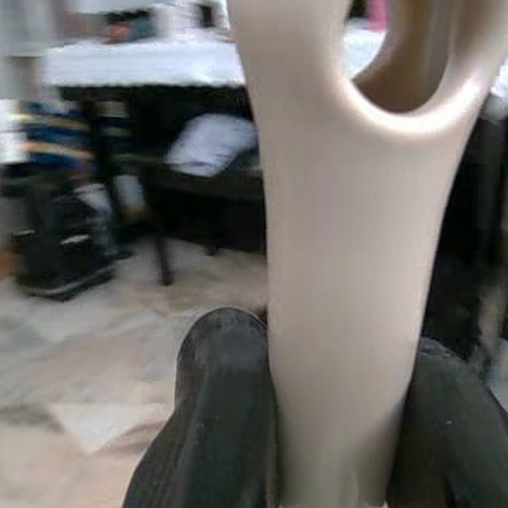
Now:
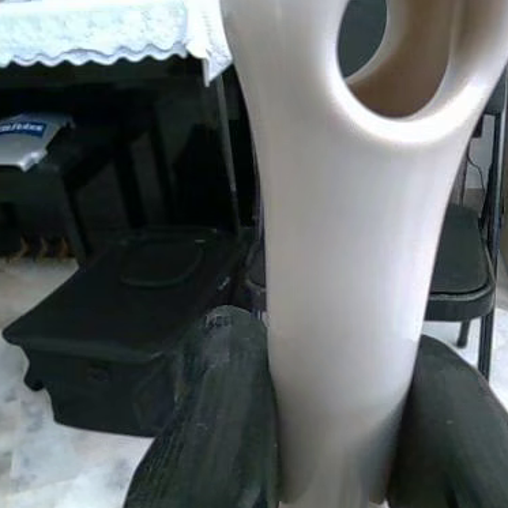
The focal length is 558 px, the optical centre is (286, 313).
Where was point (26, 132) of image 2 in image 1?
hidden
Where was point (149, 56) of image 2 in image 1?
hidden
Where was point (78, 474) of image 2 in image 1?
hidden
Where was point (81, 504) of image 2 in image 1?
hidden
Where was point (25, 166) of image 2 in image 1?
hidden
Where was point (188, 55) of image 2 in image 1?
hidden
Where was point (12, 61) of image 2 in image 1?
hidden
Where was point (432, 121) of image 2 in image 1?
on the gripper
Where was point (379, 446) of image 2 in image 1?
on the gripper
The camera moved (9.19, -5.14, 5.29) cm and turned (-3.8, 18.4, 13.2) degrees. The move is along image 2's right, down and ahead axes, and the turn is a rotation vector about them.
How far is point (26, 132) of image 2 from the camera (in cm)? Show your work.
In image 1: hidden, so can't triangulate
Estimated depth ≈ 120.1 cm
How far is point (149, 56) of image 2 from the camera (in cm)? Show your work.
In image 1: hidden, so can't triangulate
Estimated depth ≈ 107.9 cm
